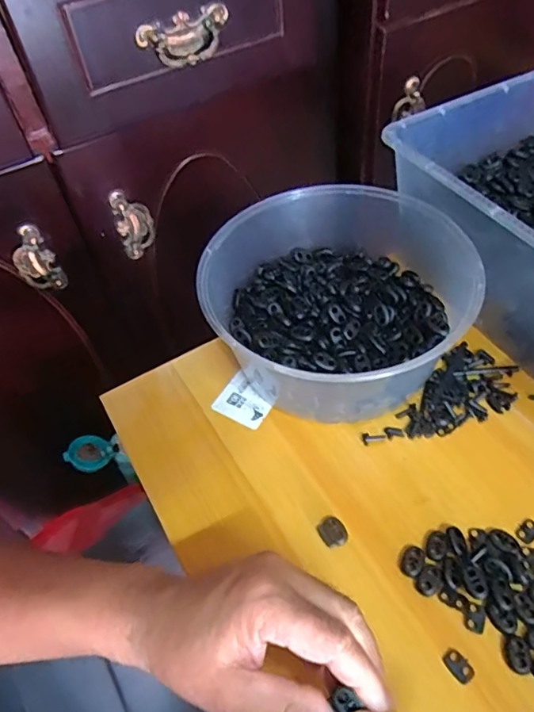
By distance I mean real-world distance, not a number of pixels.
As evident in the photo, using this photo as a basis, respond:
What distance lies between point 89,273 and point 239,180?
211 mm

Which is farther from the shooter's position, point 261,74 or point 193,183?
point 193,183

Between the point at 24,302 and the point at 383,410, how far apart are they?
1.425 ft

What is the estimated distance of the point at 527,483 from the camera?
41.7cm

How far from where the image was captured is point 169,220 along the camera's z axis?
25.51 inches

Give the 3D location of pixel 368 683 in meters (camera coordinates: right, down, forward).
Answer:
(0.051, 0.165, 0.272)

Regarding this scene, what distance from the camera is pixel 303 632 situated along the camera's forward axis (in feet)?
0.89

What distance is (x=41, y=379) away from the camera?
719mm

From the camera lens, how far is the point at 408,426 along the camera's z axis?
1.497 feet

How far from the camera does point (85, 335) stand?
70.4 centimetres

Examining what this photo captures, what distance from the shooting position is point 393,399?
0.46m

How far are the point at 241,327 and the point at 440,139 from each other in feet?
0.90

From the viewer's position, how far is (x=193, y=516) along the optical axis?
42.7 cm

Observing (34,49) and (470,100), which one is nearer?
(34,49)

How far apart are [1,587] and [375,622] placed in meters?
0.24

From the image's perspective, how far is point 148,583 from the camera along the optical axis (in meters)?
0.32

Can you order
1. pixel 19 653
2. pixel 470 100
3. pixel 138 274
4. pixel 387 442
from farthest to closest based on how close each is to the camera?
pixel 138 274, pixel 470 100, pixel 387 442, pixel 19 653

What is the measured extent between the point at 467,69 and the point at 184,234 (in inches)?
15.33

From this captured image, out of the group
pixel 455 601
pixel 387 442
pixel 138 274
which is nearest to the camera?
pixel 455 601

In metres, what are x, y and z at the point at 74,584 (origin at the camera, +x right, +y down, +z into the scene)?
(-0.116, 0.137, 0.325)

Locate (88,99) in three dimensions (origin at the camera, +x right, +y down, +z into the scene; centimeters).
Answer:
(-16.6, -23.8, 50.2)

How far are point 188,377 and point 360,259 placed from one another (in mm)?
209

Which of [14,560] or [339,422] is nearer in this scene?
[14,560]
